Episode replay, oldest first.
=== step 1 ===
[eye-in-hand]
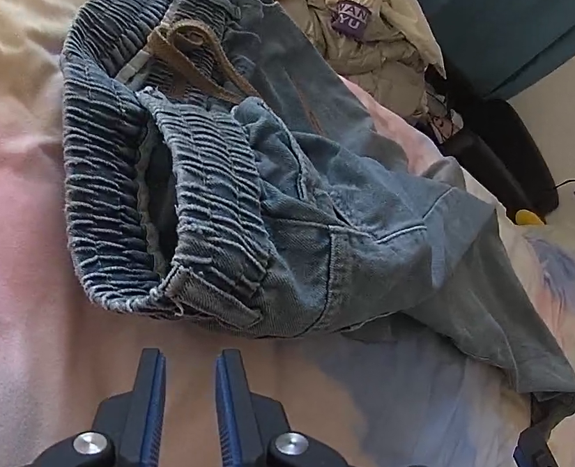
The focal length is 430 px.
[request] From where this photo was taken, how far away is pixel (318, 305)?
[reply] Somewhere near 18.9 cm.
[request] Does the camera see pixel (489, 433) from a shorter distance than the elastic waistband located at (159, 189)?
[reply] no
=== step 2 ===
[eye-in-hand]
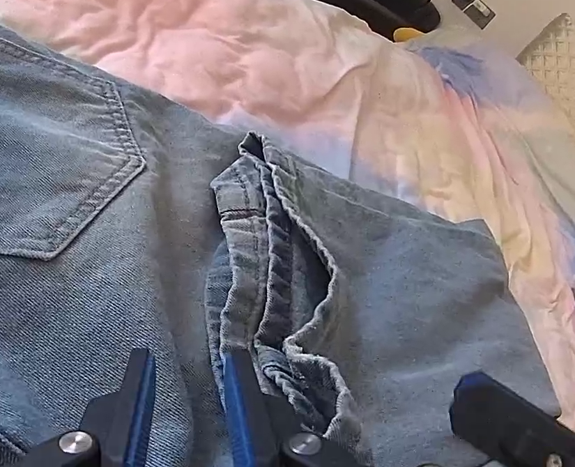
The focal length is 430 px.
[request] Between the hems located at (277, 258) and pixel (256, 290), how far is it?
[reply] About 2.2 cm, straight-line.
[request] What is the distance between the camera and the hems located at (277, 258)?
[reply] Approximately 20.9 cm.
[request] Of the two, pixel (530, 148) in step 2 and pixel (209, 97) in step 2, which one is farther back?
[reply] Pixel (530, 148) in step 2 is more distant.
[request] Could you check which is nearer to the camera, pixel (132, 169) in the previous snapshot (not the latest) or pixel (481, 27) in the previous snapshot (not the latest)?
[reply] Pixel (132, 169) in the previous snapshot (not the latest), I think.
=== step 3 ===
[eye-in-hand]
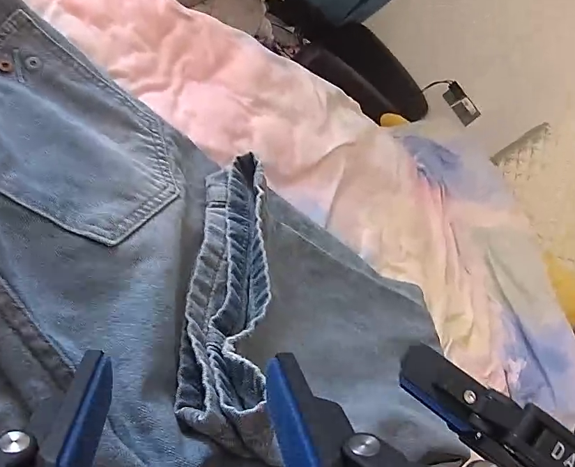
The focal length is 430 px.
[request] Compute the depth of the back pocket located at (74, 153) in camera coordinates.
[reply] Estimated at 21.5 cm.
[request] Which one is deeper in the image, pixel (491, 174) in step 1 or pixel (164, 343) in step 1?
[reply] I'd go with pixel (491, 174) in step 1.
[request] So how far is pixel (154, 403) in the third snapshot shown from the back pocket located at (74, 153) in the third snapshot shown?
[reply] ~14.3 cm
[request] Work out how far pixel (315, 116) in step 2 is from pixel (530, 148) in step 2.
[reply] Approximately 66.6 cm.
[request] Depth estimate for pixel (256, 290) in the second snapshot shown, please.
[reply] About 19.5 cm.
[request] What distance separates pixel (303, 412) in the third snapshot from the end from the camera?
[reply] Roughly 26.0 cm.
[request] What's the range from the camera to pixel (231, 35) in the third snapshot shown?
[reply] I'd say 54.5 cm.
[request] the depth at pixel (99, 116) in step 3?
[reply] It's roughly 25.7 cm from the lens.
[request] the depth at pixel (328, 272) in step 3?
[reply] About 38.4 cm from the camera.
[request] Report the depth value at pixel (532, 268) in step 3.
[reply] Looks like 89.4 cm.
